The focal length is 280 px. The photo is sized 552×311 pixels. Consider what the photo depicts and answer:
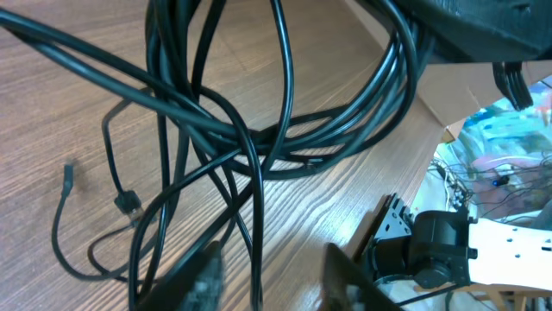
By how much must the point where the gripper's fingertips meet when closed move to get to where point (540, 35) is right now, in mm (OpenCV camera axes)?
(93, -75, 1)

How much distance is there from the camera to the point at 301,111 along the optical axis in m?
0.528

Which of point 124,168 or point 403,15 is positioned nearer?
point 403,15

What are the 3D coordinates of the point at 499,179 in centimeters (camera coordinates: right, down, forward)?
(175.3, 18.0, 216.7)

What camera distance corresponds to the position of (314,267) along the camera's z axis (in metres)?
0.416

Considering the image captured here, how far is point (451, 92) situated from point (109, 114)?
31.67 inches

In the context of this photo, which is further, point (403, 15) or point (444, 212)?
point (444, 212)

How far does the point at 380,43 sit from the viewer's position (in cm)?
80.3

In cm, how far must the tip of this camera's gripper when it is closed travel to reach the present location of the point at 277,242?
31.8

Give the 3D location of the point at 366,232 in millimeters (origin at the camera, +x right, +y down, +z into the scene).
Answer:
(162, 137, 498)

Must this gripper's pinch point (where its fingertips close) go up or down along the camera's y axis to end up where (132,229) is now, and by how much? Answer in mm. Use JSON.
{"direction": "down", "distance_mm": 49}

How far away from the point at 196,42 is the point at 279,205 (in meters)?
0.299

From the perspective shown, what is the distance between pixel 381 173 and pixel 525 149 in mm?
2122

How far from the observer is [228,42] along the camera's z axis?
0.500 meters

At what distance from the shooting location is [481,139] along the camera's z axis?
2199mm

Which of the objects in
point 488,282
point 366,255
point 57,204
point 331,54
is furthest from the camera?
point 331,54

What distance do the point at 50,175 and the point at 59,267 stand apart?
0.095 metres

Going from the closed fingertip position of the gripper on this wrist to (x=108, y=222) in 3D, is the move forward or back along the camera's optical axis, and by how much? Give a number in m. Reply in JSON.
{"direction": "forward", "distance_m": 0.209}

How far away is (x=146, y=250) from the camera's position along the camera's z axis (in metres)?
0.310

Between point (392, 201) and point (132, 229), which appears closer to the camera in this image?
point (132, 229)

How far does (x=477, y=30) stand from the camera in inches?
3.61

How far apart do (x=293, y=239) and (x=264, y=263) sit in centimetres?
6.1

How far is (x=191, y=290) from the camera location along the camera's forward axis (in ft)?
0.200

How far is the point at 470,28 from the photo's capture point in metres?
0.091

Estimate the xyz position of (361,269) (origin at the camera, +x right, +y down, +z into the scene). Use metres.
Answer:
(0.132, 0.175, 0.431)

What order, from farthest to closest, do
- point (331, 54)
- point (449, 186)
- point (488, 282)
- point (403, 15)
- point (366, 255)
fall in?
point (449, 186) > point (331, 54) > point (366, 255) > point (488, 282) > point (403, 15)

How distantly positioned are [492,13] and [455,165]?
272.1cm
